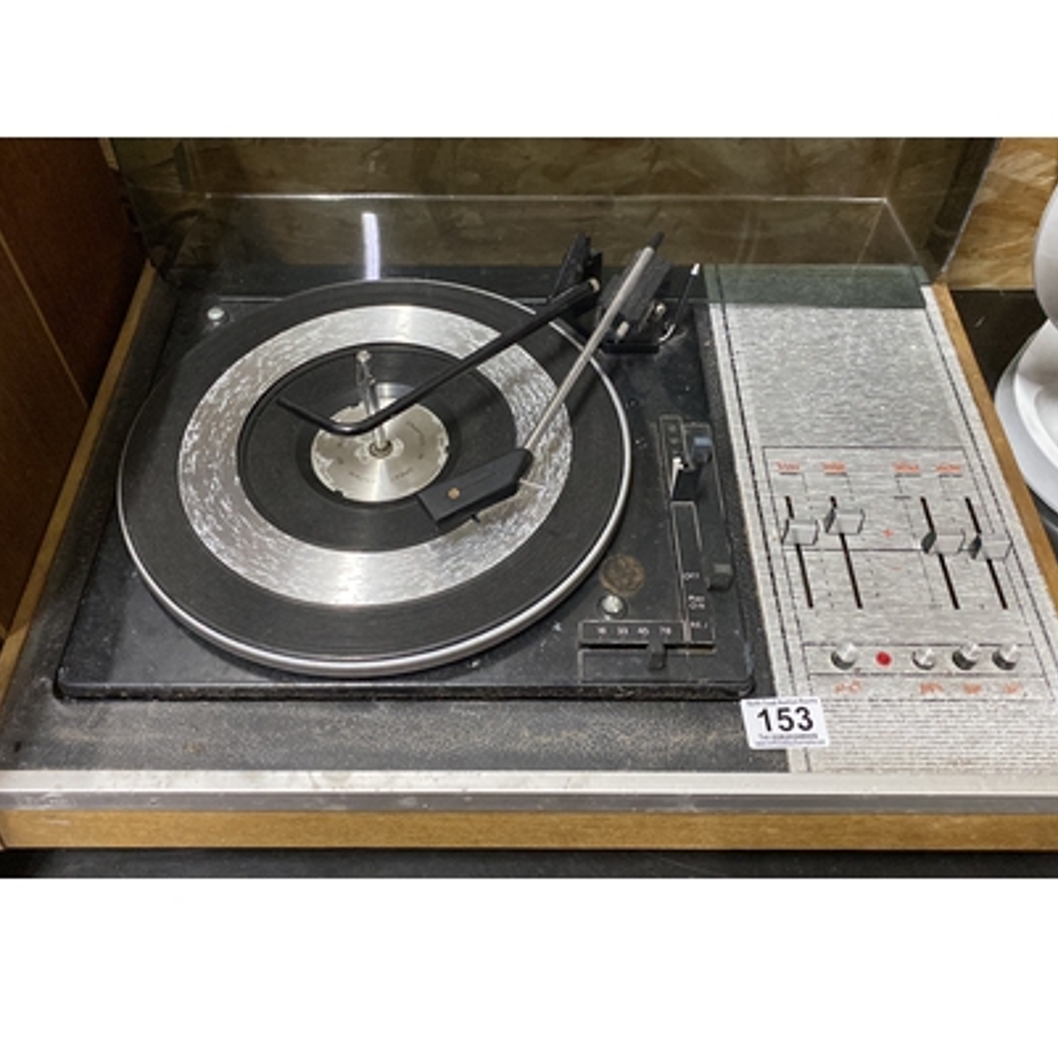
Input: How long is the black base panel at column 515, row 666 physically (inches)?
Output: 13
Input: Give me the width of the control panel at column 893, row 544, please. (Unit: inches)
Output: 6
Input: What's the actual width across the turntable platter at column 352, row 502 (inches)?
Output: 10
